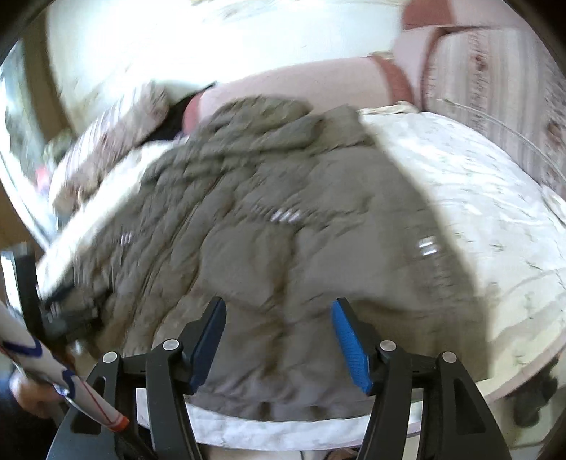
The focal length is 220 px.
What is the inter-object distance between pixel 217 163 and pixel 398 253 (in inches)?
12.68

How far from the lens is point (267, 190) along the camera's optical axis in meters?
0.257

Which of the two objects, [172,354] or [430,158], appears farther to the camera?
[430,158]

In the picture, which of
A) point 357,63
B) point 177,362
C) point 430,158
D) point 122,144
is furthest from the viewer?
point 122,144

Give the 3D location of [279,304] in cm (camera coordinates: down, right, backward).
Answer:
(4.8, -0.2, -13.9)

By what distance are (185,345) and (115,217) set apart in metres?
0.399

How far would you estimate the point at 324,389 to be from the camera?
90 millimetres

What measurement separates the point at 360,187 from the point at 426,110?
2.102 feet

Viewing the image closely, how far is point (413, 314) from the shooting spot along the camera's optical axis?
0.340ft

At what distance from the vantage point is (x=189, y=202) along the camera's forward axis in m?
0.301

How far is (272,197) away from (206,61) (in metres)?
0.937

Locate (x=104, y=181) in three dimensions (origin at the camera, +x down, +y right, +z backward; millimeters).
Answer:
(-213, -721, -673)

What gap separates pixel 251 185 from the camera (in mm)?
288

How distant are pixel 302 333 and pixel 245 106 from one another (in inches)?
20.11

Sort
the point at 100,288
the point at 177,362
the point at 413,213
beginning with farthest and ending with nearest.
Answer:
the point at 100,288 → the point at 413,213 → the point at 177,362

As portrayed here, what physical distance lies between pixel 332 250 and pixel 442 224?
0.433 feet

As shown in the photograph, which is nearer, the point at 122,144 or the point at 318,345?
the point at 318,345

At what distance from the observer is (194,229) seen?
23.7cm

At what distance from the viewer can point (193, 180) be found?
1.196 feet

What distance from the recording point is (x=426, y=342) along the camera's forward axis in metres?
0.089

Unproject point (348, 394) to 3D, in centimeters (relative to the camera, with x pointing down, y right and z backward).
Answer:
(8.3, 3.4, -8.7)

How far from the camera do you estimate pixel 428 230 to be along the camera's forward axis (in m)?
0.151

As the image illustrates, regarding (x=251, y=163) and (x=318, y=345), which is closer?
(x=318, y=345)
